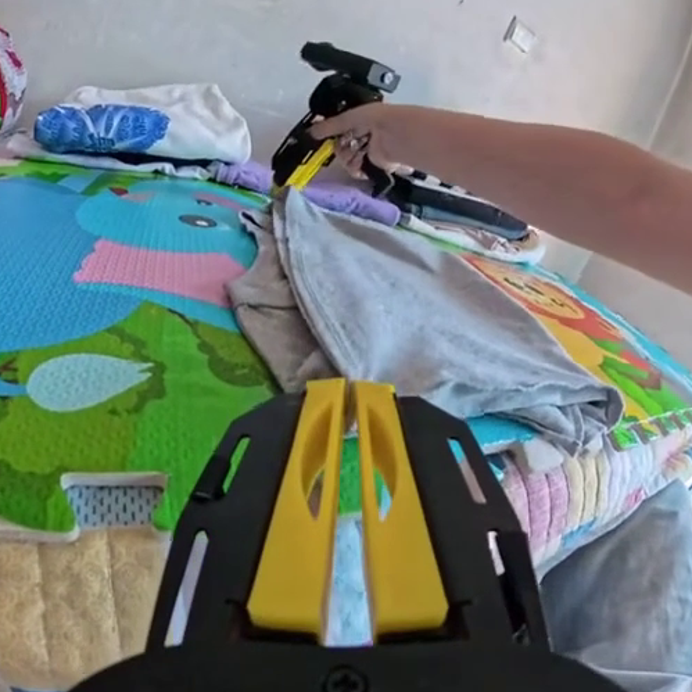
At what distance from the camera does the surface at column 594, row 591 appear? Report lengths in centimetres. Answer: 44.4cm
For this image, determine the depth of the surface at column 670, row 563. Report lengths in centimetres. Answer: 40.5cm
distance from camera to the surface at column 483, row 548? Report lengths in centimetres. Answer: 6.7cm
Estimate how far from the lens the surface at column 680, row 344 is. Report lengths in centimetres. Answer: 147.0cm
How far does the camera sit from the surface at column 149, row 332? Report lengths in centimetres. Answer: 26.6cm
distance camera the surface at column 563, row 587
Report lengths in centimetres. Answer: 48.4cm
